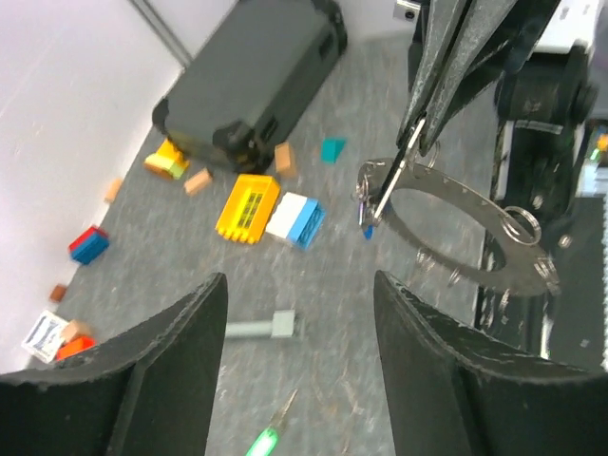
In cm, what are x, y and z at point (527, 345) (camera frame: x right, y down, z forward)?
(22.7, 11.9, 41.4)

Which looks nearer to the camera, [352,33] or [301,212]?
[301,212]

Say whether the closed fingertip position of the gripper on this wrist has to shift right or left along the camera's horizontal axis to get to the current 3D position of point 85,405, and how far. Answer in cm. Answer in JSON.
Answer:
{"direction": "left", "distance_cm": 2.6}

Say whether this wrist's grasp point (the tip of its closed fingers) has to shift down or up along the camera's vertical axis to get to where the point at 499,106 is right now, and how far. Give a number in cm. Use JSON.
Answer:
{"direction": "up", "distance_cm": 14.7}

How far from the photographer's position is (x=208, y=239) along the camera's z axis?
670 millimetres

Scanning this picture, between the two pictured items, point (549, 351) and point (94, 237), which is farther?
point (94, 237)

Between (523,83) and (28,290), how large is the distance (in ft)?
2.71

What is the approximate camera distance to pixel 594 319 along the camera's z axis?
400mm

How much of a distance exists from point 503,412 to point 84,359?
70 millimetres

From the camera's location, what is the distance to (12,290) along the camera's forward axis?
2.331 ft

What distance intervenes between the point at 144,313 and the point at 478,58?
60.5 centimetres

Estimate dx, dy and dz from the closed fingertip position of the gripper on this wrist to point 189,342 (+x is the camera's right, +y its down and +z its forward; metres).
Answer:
(-0.025, 0.008, -0.052)

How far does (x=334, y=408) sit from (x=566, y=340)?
25.1 centimetres

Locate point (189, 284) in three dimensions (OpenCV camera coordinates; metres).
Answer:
(-0.179, 0.088, 0.642)

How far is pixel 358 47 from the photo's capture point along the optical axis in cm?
74.5

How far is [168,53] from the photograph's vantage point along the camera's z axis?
972mm

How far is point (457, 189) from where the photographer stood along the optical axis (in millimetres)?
208

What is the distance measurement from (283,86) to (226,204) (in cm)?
20.6

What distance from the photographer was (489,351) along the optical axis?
0.08 m

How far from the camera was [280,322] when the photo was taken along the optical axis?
0.51 m

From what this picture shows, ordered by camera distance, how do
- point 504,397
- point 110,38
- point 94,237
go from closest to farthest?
1. point 504,397
2. point 94,237
3. point 110,38

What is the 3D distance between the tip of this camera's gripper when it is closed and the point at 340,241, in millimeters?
419

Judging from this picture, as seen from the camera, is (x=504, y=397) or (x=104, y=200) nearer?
(x=504, y=397)

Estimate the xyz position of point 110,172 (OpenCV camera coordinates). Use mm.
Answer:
(-407, -117, 861)

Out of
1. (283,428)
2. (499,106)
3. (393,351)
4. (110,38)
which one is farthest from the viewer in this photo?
(110,38)

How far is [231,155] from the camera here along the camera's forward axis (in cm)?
62.8

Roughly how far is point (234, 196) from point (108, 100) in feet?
1.35
